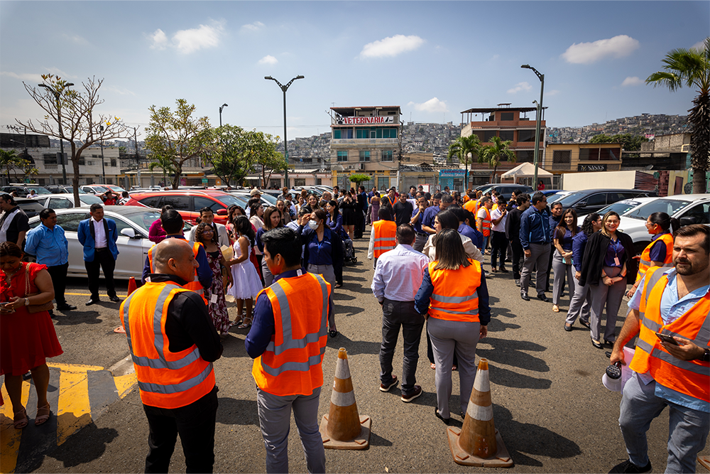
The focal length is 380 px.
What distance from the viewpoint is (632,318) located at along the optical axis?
9.11 ft

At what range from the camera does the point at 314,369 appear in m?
2.54

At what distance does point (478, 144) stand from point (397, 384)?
3840cm

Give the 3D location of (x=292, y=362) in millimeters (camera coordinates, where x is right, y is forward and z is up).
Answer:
(-402, 2410, -799)

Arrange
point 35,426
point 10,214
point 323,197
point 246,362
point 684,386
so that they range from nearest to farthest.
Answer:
point 684,386, point 35,426, point 246,362, point 10,214, point 323,197

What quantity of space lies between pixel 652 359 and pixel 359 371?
2.94 metres

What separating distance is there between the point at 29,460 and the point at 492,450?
3.81m

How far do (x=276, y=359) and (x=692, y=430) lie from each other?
258 centimetres

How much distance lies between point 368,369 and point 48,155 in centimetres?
6801

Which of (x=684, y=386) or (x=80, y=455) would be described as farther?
(x=80, y=455)

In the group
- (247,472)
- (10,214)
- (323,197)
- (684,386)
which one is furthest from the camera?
(323,197)

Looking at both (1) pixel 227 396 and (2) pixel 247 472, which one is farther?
(1) pixel 227 396

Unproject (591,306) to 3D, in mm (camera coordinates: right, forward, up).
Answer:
(3390, 5395, -996)

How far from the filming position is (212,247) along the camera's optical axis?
514cm

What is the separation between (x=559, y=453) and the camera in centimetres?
317

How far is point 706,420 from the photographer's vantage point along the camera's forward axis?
7.45 feet

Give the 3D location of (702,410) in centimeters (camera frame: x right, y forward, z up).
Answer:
(207, 225, -103)

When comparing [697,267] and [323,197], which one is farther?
[323,197]

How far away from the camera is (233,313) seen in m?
6.55

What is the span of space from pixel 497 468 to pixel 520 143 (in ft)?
170

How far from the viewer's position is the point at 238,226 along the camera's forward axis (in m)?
5.48

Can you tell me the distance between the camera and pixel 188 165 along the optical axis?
6444 cm

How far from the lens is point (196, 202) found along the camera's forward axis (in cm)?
1209
